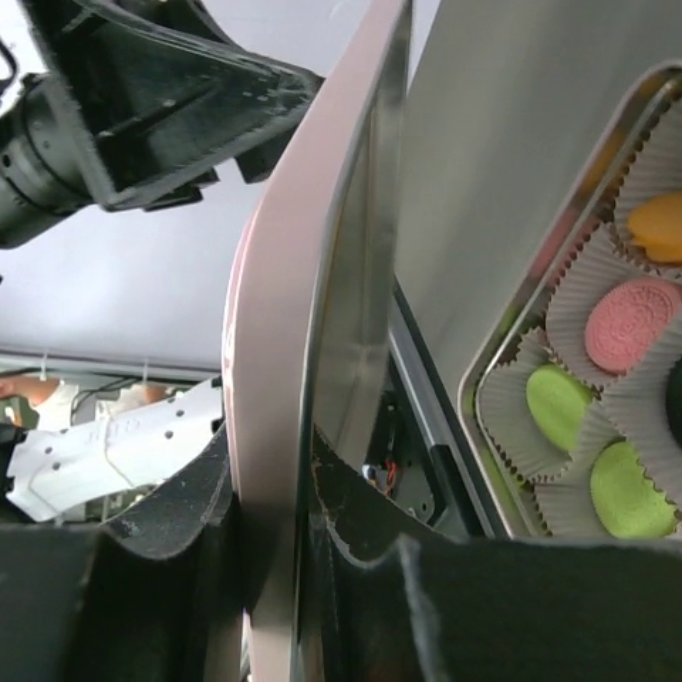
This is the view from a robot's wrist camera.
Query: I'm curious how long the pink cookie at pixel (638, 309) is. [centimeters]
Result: 4.3 cm
